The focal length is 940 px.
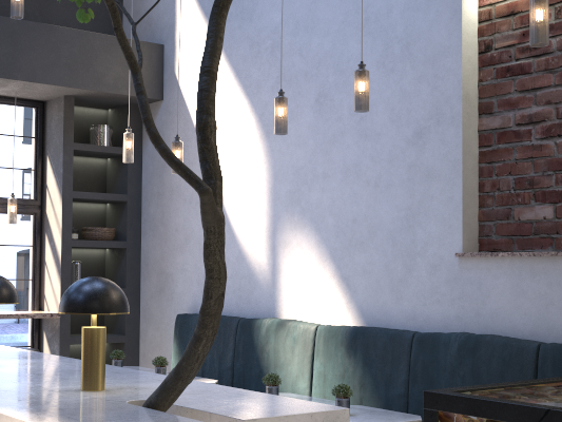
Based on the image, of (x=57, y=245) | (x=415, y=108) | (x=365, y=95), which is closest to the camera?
(x=365, y=95)

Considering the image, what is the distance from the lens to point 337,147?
6512 millimetres

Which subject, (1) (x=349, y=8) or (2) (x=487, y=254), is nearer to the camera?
(2) (x=487, y=254)

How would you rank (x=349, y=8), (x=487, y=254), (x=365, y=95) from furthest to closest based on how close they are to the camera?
(x=349, y=8) > (x=487, y=254) > (x=365, y=95)

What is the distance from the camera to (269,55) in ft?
23.5

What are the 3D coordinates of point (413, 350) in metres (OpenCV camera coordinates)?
(0.80, 0.84, 5.66)

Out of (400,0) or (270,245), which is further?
(270,245)

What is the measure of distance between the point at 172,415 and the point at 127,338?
563 centimetres

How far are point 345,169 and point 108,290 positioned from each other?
131 inches

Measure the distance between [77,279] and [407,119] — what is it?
11.7 ft

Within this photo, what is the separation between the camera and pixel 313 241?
6665 millimetres

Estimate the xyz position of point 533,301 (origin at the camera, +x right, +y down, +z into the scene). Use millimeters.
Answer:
(1386, 498, 5235)

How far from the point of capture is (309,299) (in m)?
6.67

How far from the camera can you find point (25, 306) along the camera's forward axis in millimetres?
8188

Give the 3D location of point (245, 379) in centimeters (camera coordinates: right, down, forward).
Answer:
(-27, 124, 688)

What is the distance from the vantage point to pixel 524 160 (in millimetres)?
5496

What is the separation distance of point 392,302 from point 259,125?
1916 mm

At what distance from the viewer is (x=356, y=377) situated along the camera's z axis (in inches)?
236

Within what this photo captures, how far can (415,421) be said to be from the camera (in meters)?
4.75

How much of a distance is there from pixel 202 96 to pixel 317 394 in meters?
3.77

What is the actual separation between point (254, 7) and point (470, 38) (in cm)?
214

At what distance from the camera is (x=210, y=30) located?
9.74 ft

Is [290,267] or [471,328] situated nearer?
[471,328]
